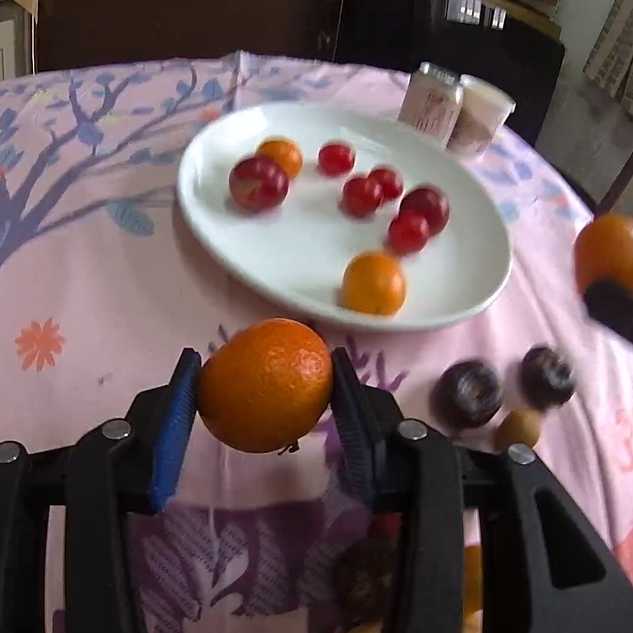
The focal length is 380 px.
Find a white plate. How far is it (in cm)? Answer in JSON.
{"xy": [293, 251], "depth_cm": 24.7}
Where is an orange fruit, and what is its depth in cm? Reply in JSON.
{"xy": [266, 386], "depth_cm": 9.8}
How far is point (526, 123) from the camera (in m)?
1.14
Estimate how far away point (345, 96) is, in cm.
44.6
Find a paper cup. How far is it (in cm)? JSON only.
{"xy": [487, 107], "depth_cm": 33.2}
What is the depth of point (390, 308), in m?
0.19
